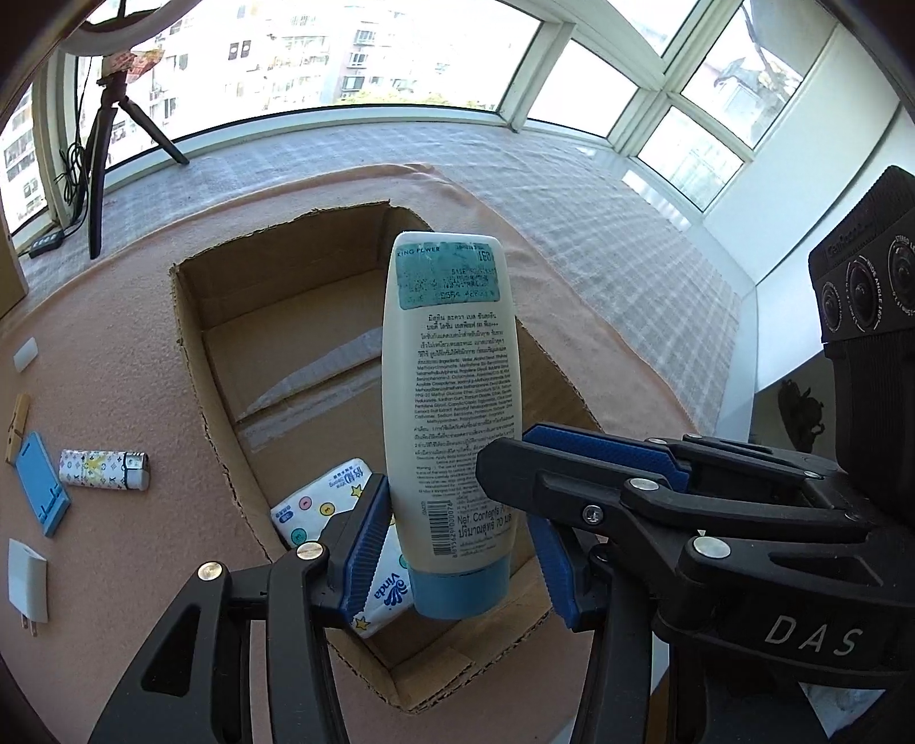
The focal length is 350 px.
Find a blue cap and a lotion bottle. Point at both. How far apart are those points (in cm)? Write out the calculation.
Blue cap: at (440, 595), depth ≈ 10.7 cm
Lotion bottle: at (449, 342), depth ≈ 9.8 cm
Difference across the image ≈ 8.4 cm
Depth difference = 10.7 - 9.8 = 0.9 cm
Total distance = √(difference across the image² + depth difference²) = √(8.4² + 0.9²) = 8.4 cm
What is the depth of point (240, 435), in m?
0.175
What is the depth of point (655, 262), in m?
0.519
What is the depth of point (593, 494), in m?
0.076
